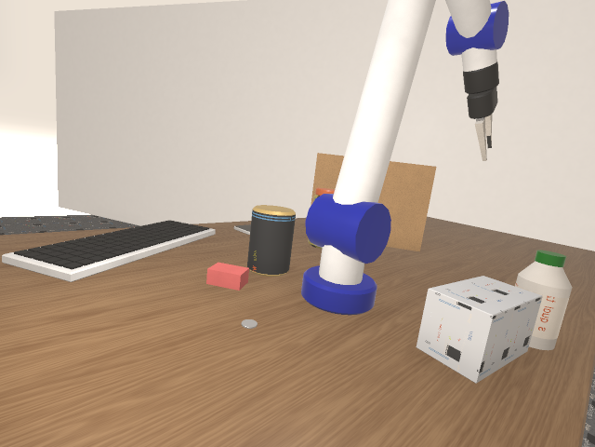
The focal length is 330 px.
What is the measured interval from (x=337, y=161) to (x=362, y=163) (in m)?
0.430

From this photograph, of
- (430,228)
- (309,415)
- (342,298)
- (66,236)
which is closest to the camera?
(309,415)

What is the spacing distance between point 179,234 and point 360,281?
1.319ft

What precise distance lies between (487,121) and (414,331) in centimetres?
61.2

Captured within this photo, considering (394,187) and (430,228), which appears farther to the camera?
(430,228)

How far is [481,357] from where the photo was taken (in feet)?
1.044

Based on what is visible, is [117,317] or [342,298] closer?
[117,317]

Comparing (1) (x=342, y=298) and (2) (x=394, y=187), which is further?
(2) (x=394, y=187)

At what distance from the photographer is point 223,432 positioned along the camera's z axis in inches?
9.13

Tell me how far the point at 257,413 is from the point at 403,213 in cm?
68.7

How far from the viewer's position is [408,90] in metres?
0.443

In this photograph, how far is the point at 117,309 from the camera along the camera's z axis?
1.252ft

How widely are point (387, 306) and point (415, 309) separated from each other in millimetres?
42

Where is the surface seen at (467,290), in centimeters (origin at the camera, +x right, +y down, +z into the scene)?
(19.3, 7.6, 37.2)

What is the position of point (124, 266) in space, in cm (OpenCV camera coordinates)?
(-27.2, 6.8, 51.2)

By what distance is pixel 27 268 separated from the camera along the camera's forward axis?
17.94 inches

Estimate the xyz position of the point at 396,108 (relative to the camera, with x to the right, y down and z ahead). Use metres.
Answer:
(0.131, -0.152, 0.433)

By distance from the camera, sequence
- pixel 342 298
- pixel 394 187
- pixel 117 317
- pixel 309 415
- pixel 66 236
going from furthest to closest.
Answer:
pixel 394 187 → pixel 66 236 → pixel 342 298 → pixel 117 317 → pixel 309 415

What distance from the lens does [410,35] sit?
426 millimetres

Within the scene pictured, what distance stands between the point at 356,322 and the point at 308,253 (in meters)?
0.300

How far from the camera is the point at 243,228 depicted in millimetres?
836

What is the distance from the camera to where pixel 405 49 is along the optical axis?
42.7 centimetres

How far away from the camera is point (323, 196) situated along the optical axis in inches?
18.73
